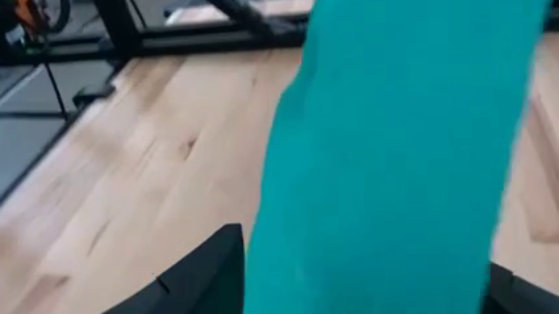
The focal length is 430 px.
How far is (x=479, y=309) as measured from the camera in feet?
0.215

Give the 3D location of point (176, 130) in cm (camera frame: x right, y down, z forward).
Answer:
(-12.1, -3.1, 50.1)

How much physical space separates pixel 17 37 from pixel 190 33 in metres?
0.323

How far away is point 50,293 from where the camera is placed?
1.127 feet

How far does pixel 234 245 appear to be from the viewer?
3.39 inches

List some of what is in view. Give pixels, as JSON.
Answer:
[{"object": "strip", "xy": [386, 202]}]

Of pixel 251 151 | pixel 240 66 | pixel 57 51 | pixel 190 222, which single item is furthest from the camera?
pixel 57 51

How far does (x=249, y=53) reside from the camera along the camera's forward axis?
2.039 ft

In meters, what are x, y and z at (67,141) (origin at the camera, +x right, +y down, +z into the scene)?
(-0.265, -0.020, 0.526)

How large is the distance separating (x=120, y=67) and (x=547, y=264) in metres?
0.616

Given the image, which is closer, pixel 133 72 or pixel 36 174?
pixel 36 174

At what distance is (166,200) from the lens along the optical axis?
0.408 metres

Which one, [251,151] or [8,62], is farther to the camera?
[8,62]

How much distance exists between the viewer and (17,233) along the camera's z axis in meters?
0.408

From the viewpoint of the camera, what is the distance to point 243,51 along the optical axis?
0.629 m

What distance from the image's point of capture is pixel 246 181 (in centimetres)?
40.9

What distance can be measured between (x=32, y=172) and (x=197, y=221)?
0.242m

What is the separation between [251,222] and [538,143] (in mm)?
267
